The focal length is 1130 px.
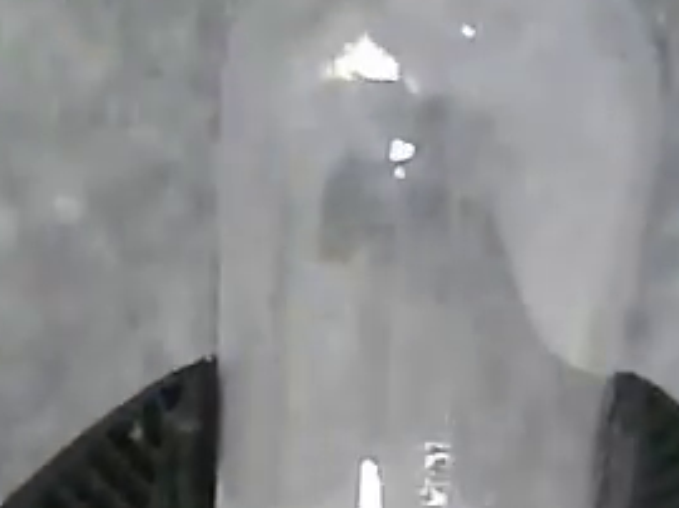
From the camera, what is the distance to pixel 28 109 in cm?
14.6

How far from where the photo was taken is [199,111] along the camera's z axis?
0.15 m

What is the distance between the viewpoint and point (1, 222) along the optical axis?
0.15 metres

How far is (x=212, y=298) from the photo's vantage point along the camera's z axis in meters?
0.16

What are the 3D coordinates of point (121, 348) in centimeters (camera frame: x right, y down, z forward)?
(-3.0, 1.3, 15.7)

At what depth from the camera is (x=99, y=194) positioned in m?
0.15

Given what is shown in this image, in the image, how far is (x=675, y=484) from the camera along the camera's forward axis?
11.3cm

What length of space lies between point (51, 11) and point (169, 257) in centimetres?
3.5

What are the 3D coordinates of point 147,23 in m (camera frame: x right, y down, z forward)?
(-0.024, -0.029, 0.145)

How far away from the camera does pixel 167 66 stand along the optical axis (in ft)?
0.48

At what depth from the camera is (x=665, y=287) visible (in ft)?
0.55

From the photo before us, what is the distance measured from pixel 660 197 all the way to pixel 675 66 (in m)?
0.02

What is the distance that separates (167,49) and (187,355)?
0.139ft

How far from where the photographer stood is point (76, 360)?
0.515 feet

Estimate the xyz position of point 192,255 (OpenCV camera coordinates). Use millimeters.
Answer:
(-20, 0, 155)
